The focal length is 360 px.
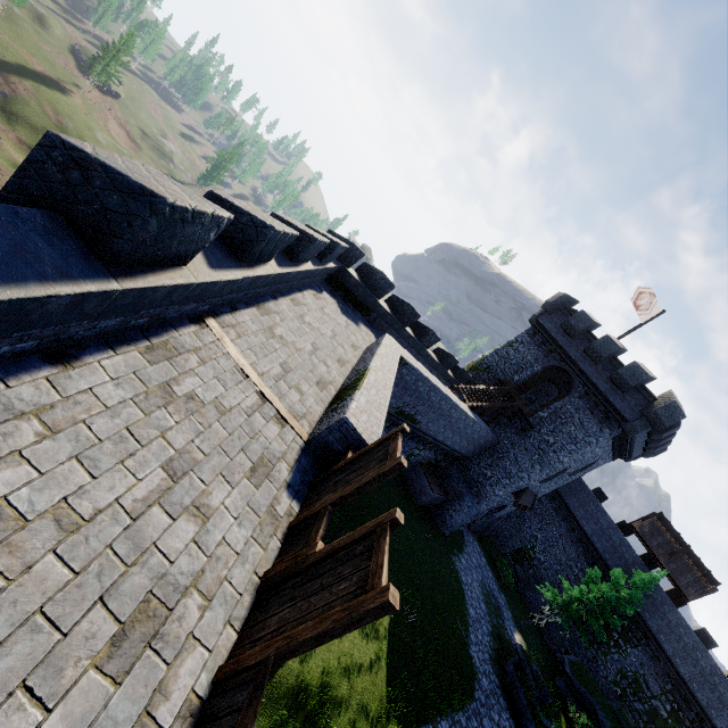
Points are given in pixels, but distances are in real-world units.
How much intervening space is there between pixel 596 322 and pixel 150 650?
2997 cm

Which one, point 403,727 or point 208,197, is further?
point 403,727

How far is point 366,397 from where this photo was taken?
8.09 metres

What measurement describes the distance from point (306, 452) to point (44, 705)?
14.8 feet

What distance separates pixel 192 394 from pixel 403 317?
15238mm

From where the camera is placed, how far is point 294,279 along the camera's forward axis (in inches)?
392

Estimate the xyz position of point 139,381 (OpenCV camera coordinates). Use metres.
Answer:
(-2.82, 0.22, 4.57)

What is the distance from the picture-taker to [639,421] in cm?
2270

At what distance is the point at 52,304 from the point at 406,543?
828 inches

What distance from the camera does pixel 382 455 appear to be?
536 centimetres

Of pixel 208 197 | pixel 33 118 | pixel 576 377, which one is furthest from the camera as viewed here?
pixel 33 118

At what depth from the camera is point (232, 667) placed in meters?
3.27

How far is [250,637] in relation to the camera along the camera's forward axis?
357 centimetres

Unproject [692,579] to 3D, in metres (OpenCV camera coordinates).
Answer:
(26.65, 17.51, 29.56)

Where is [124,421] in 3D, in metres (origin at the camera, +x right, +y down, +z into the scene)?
(-2.68, 0.64, 4.07)

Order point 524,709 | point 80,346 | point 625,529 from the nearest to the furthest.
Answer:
point 80,346, point 524,709, point 625,529

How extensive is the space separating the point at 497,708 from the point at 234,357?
2206cm

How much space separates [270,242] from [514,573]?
131ft

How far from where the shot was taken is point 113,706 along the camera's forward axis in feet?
8.77

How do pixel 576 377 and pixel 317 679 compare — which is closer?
pixel 317 679

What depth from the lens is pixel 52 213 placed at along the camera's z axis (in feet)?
11.6

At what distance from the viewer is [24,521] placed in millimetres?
2895
